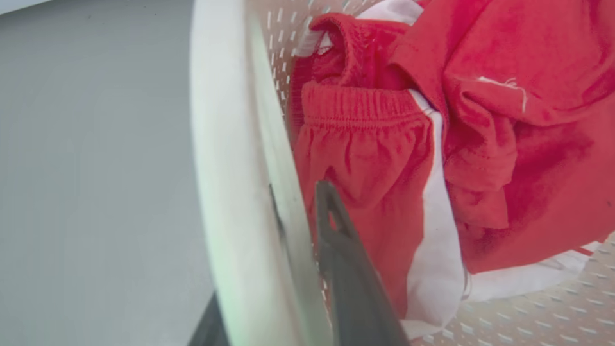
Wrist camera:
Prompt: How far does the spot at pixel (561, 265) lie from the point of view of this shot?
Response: approx. 218 mm

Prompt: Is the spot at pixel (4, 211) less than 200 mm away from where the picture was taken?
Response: no

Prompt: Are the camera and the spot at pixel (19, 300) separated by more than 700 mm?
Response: no

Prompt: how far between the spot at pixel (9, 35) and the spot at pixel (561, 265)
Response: approx. 578 mm

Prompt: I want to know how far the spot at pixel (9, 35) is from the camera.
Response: approx. 344 mm

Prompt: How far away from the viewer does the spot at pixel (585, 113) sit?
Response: approx. 177 mm

